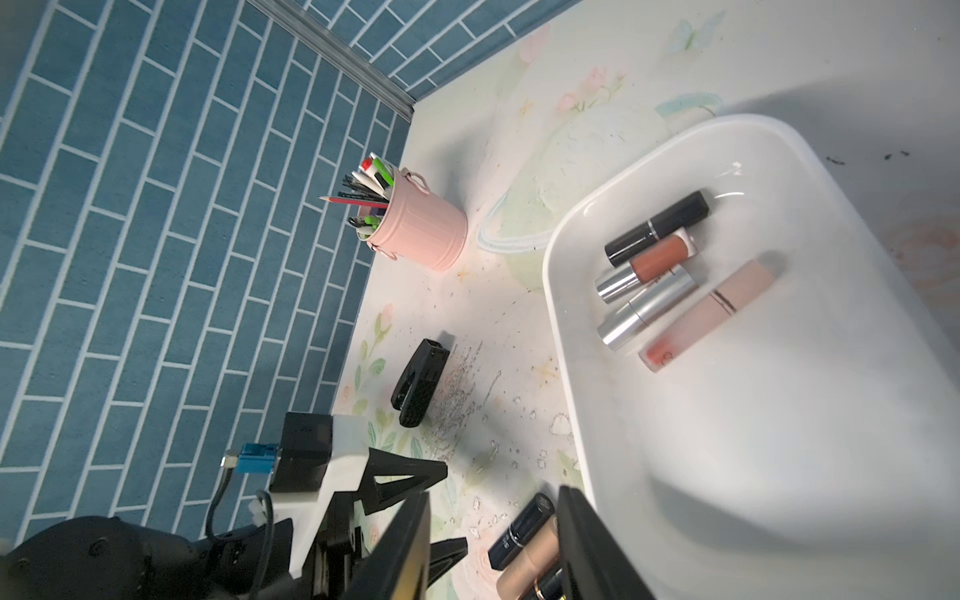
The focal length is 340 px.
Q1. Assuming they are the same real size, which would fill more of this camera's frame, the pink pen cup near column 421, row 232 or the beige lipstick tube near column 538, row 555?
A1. the beige lipstick tube

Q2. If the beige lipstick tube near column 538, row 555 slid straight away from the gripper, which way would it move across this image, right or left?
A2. right

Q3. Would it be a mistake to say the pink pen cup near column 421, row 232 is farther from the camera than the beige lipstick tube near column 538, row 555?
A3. no

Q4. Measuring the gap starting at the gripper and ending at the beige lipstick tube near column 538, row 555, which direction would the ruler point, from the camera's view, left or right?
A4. right

